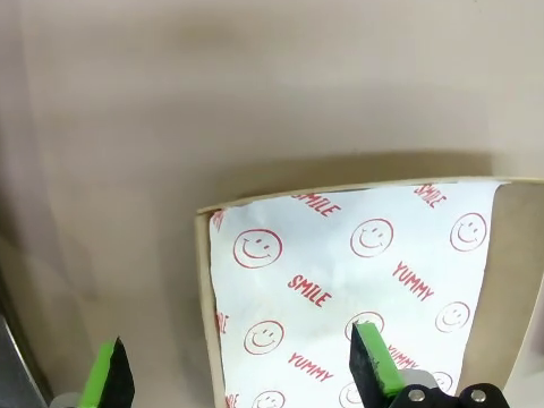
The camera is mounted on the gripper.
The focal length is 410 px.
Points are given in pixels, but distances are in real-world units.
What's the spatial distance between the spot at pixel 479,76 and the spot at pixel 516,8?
roughly 3.7 centimeters
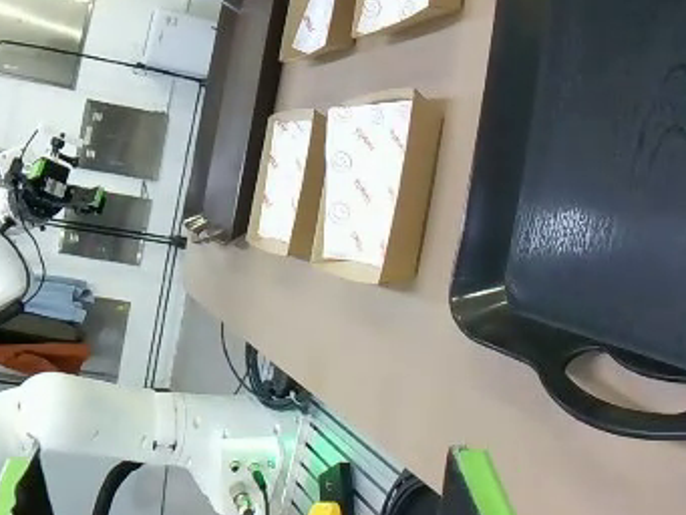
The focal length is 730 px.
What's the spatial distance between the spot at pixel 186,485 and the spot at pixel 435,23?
roughly 373.3 centimeters
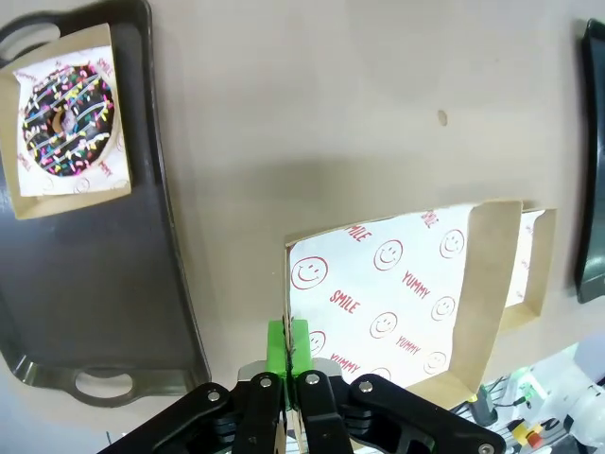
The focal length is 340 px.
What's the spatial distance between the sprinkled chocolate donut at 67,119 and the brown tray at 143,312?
roughly 19.9 centimeters
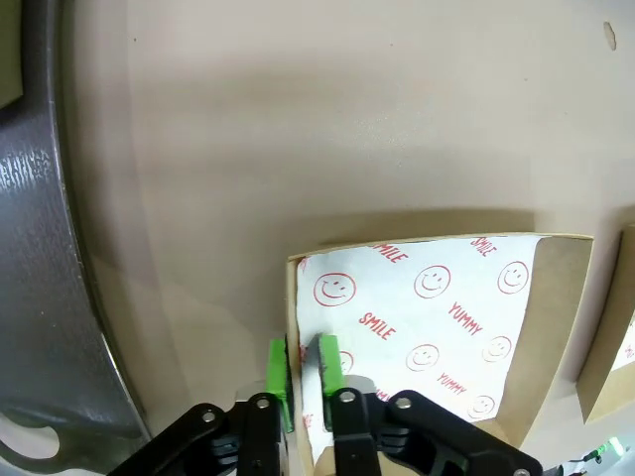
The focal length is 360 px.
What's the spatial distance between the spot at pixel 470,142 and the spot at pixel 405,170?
roughly 3.3 centimeters
